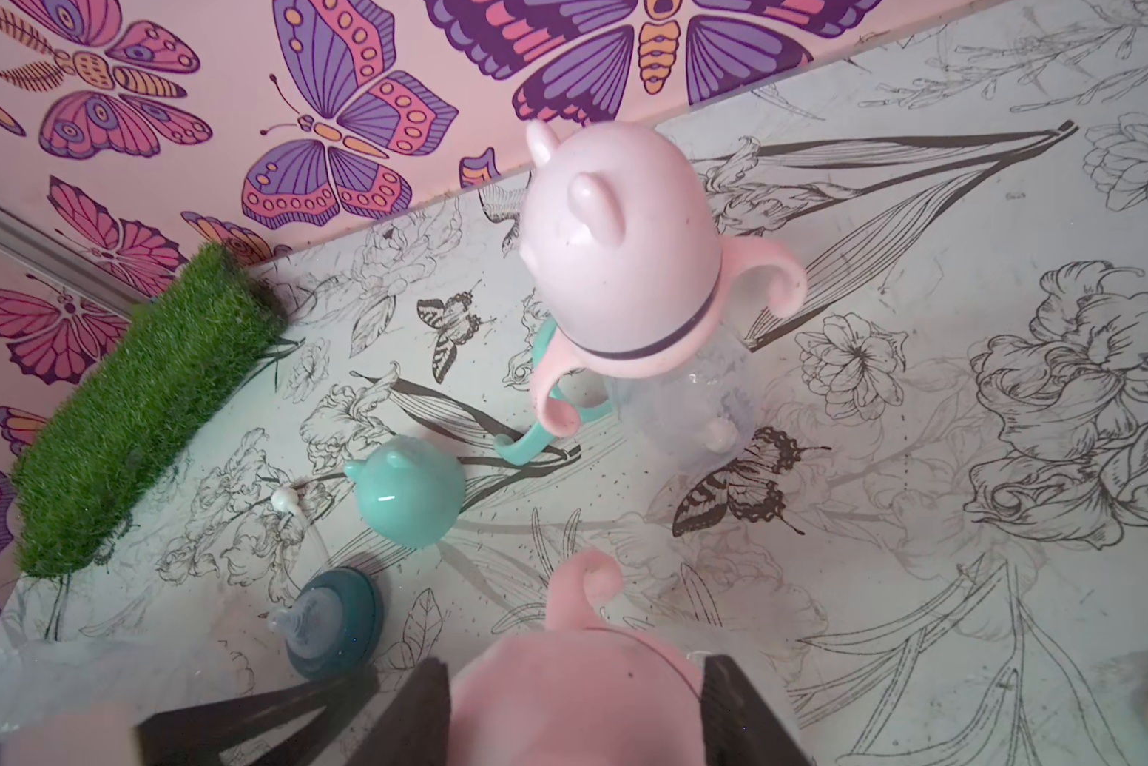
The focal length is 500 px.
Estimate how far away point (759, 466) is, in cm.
27.7
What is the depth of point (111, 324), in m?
0.72
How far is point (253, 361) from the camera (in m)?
0.52
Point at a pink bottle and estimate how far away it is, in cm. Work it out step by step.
Location: (629, 260)
Endpoints: (561, 142), (682, 365)
Apparent size = √((682 − 561)² + (365 − 142)²) = 254 px
True size ≈ 8.3 cm
Depth = focal length × true size ÷ apparent size = 500 × 8.3 ÷ 254 = 16.3 cm
